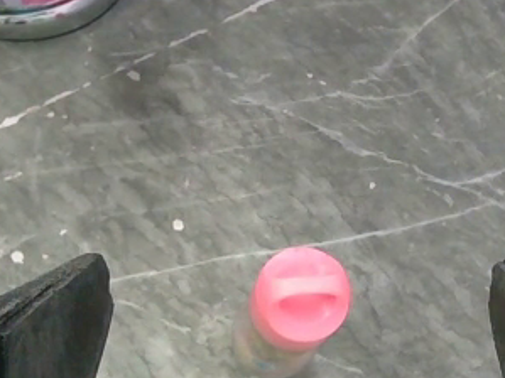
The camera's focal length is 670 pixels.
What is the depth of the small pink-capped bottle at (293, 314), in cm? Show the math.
Real size ≈ 3.7 cm
Opposite edges: (252, 294), (329, 333)
Size in the image = √((329 - 252)² + (333 - 294)²) = 86 px
Depth = focal length × real size / size in the image = 670 × 3.7 / 86 = 28.8 cm
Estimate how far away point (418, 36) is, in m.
0.509
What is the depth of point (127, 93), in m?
0.443
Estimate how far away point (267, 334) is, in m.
0.288
